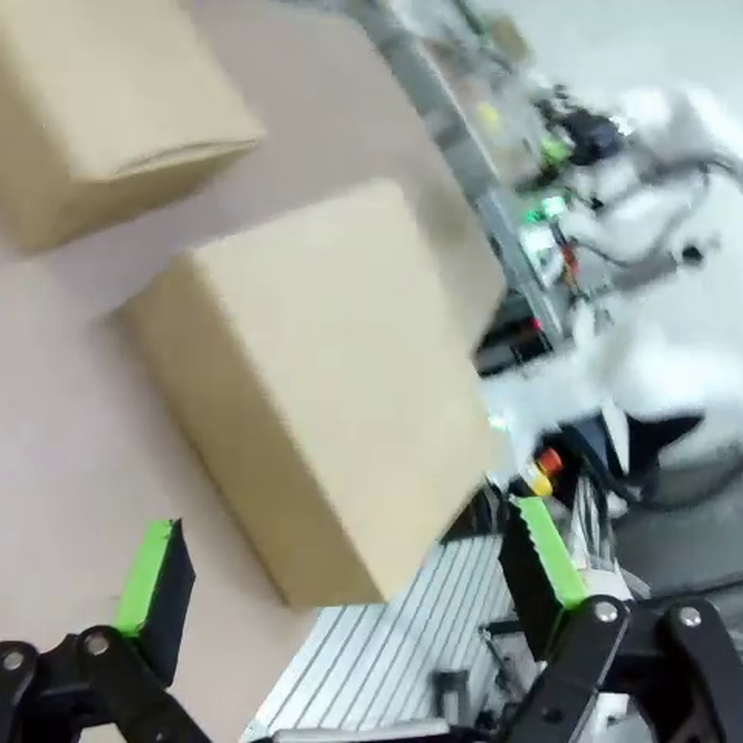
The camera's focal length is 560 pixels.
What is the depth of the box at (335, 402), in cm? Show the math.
True size: about 24.8 cm
Edge pixels: (251, 229), (416, 568)
Size in pixels = sqrt((416 - 251)^2 + (568 - 229)^2) = 377 px
Depth = focal length * true size / size in pixels = 560 * 24.8 / 377 = 36.8 cm
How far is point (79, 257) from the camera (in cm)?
33.8
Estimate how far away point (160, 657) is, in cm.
10.2
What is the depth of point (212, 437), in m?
0.352
